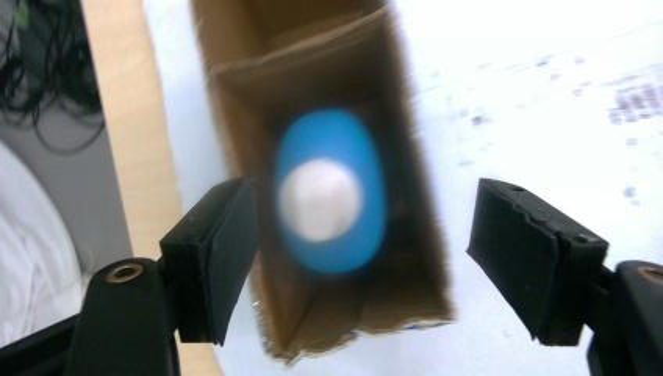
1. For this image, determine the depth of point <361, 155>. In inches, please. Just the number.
7.2
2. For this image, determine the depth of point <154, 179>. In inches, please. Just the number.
14.9
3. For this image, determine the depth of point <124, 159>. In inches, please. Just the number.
15.2
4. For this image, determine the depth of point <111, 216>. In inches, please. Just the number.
43.9
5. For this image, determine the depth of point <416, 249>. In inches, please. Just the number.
11.7
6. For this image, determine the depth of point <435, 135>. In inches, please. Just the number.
12.6
